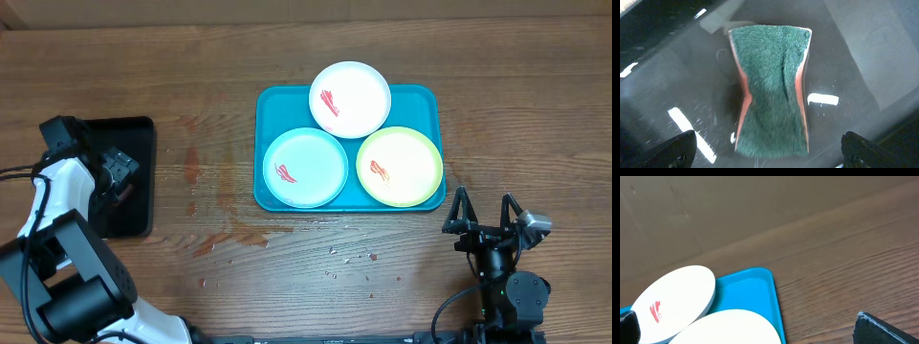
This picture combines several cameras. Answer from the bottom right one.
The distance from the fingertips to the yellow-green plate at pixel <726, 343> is 25.7 cm.
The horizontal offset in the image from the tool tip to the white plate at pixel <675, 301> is 14.5 cm left.
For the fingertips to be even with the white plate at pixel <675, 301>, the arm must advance 29.5 cm.
